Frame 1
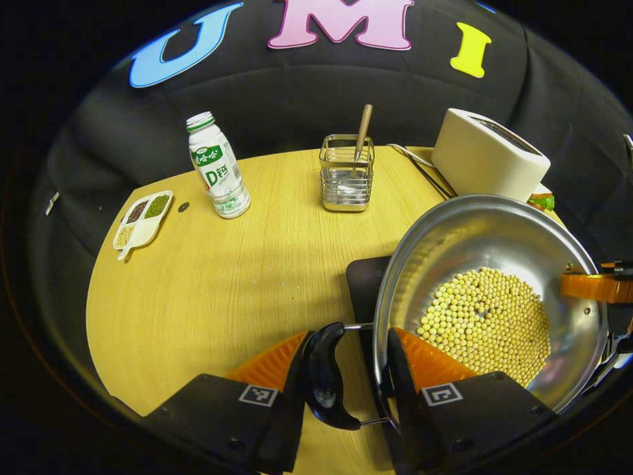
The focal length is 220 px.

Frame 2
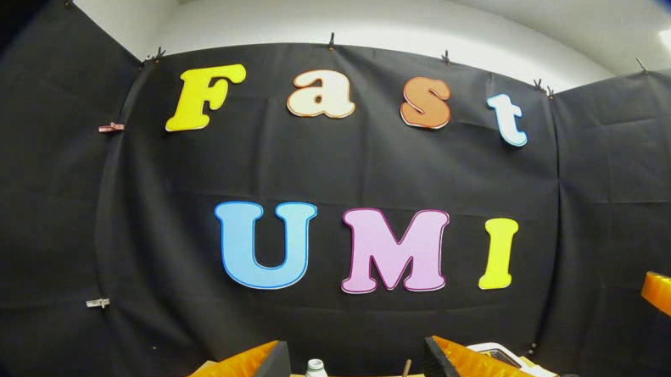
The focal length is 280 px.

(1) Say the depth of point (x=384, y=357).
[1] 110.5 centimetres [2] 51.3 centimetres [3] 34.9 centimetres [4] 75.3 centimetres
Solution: 4
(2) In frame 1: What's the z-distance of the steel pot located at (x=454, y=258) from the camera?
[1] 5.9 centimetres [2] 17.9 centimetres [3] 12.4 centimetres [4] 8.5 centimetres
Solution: 2
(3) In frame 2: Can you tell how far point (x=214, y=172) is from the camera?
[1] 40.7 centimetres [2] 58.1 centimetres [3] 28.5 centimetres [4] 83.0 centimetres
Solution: 4
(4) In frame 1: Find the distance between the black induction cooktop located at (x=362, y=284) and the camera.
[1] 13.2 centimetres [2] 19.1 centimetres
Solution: 2
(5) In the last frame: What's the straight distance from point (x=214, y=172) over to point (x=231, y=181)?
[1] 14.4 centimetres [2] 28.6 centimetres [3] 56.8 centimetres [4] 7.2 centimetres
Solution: 4
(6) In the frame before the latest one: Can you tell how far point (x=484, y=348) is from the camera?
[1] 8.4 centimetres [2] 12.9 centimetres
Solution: 2
